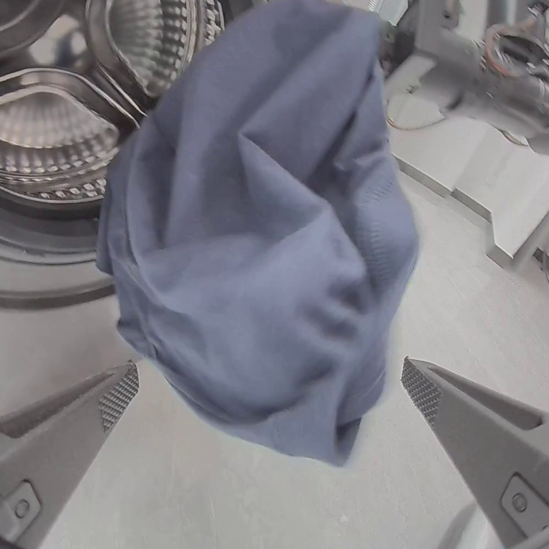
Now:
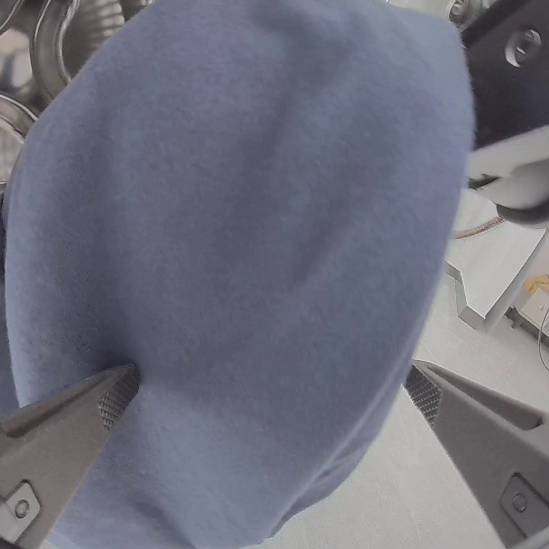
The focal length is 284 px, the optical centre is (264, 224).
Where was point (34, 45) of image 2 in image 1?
[85, 26]
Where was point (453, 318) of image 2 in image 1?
[481, 256]
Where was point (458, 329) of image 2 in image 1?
[486, 267]
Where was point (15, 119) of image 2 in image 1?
[74, 87]
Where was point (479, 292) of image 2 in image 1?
[507, 230]
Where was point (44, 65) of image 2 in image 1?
[95, 41]
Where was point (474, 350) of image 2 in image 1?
[500, 287]
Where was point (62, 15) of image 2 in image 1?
out of view
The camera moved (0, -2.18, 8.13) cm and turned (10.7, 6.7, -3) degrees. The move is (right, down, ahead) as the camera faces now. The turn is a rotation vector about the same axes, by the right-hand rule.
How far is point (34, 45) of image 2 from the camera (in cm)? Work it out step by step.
In image 1: (85, 26)
Lens distortion: too large to triangulate
Depth by eye ≈ 25.9 cm
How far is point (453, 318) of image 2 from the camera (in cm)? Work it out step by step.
In image 1: (481, 256)
Lens distortion: too large to triangulate
Depth by eye ≈ 144.2 cm
